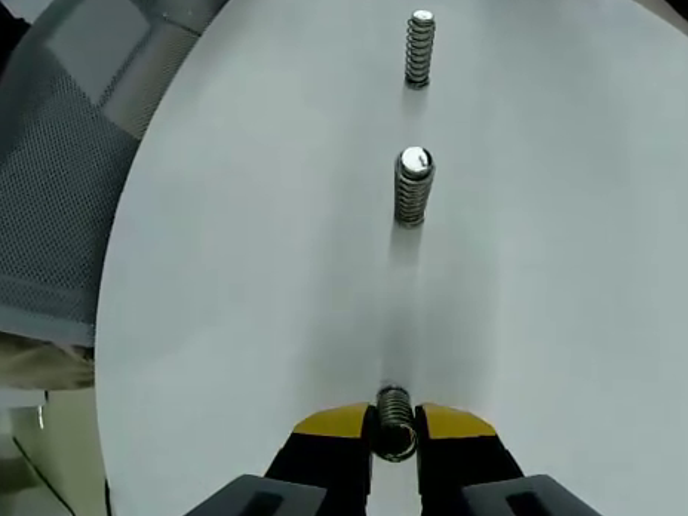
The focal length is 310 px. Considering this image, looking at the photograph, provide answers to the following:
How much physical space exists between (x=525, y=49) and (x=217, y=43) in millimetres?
274

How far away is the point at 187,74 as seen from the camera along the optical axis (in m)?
0.226

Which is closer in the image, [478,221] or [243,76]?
[478,221]

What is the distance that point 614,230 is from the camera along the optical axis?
0.465ft

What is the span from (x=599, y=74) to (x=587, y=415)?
10.73 inches

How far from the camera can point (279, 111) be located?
194 millimetres

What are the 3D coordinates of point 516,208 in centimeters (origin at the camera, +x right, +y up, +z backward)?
(9.5, 2.9, -15.5)

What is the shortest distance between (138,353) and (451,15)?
0.354 metres

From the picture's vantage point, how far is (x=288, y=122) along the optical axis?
19.0 cm

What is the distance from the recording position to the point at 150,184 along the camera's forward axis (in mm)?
199

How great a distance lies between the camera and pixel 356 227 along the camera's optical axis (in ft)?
0.544

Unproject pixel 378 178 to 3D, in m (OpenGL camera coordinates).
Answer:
(0.019, 0.044, -0.171)

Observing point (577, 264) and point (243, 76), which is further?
point (243, 76)

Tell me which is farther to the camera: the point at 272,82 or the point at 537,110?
the point at 272,82

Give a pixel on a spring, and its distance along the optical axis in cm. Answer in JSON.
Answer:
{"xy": [392, 439], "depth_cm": 9.7}

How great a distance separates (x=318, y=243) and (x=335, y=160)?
0.051 metres

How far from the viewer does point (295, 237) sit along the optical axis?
17.0cm

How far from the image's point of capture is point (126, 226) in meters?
0.195
